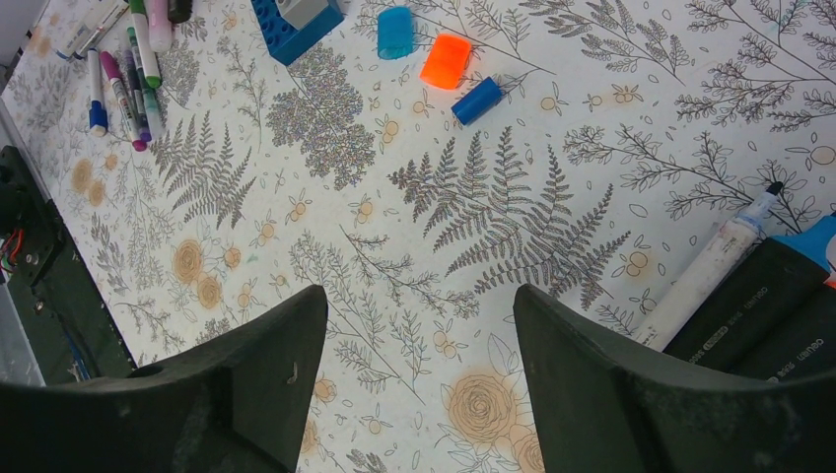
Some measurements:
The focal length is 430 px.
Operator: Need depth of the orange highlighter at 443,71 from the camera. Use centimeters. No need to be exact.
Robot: About 28 centimeters.
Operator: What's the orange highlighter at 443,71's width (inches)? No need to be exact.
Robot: About 1 inch.
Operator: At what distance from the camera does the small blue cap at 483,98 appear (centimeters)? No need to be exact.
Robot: About 26 centimeters.
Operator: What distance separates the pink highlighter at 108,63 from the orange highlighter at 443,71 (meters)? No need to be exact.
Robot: About 0.41 meters.
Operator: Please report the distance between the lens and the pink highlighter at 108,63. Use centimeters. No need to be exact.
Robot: About 46 centimeters.
